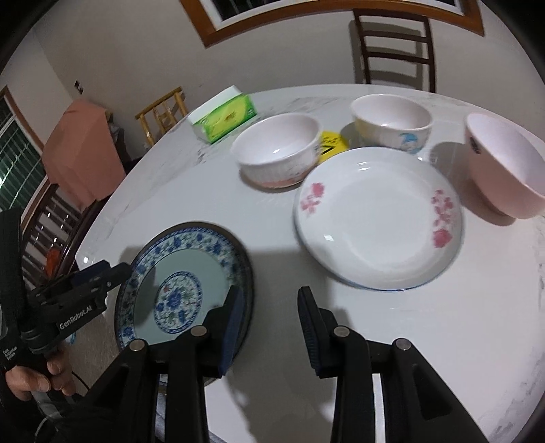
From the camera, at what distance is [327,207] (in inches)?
8.50

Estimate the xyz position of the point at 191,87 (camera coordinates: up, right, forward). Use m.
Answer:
(1.026, -0.537, 1.111)

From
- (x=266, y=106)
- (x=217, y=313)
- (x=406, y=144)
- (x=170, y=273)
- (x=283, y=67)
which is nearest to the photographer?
(x=217, y=313)

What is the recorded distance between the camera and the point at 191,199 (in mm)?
321

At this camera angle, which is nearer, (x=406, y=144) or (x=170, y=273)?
(x=406, y=144)

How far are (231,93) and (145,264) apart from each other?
1.299 ft

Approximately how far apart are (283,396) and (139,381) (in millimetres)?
135

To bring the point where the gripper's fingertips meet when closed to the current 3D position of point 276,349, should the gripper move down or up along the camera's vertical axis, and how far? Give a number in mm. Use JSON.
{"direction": "down", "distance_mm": 61}

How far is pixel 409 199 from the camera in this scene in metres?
0.19

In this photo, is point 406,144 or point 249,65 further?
point 249,65

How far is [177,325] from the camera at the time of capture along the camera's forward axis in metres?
0.19

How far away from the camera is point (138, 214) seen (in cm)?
36.8

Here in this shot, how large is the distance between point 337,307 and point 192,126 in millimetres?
469

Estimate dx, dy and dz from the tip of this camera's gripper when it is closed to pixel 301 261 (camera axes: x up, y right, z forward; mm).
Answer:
(12, 30, 71)

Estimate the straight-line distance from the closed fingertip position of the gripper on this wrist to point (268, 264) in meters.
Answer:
0.08

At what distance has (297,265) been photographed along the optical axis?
0.20 metres

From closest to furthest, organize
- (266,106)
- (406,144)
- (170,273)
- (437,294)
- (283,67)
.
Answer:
(437,294), (406,144), (170,273), (266,106), (283,67)

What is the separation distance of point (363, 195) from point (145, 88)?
1.87 metres

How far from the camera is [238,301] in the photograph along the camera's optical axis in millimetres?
103

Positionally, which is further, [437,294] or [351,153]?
[351,153]

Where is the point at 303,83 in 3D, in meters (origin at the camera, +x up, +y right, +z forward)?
(0.821, 0.185, 0.905)

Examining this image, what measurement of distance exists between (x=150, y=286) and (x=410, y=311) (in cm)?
28.7

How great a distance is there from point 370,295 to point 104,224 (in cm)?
60.0

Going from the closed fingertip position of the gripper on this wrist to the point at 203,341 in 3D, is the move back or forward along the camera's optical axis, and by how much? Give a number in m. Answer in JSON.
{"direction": "back", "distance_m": 0.060}

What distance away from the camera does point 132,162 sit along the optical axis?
218.5 cm

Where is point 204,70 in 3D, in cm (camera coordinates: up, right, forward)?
(104.8, -41.2, 97.2)

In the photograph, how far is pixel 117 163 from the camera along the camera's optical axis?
1.65 metres
